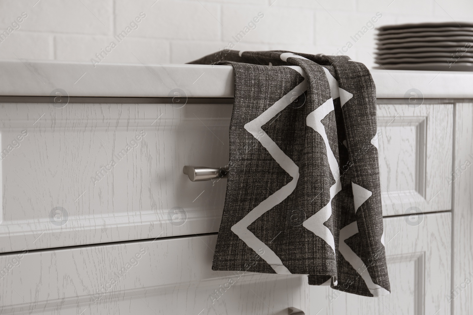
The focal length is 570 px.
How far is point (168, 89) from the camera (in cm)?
79.8
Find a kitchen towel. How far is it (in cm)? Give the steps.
Pixel: (303, 170)
Opposite edges: (284, 51), (320, 284)
Apparent size = sqrt((320 - 284)^2 + (284 - 51)^2) = 236 px
True size ≈ 34.2 cm
Distance = focal length * true size / apparent size = 570 * 34.2 / 236 = 82.6 cm
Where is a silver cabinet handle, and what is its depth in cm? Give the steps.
Pixel: (204, 173)
Opposite edges: (184, 173), (226, 173)
Apparent size = 226 - 184 = 42 px
True size ≈ 5.9 cm
Distance = focal length * true size / apparent size = 570 * 5.9 / 42 = 80.1 cm
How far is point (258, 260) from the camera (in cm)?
82.4
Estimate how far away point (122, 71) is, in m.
0.776
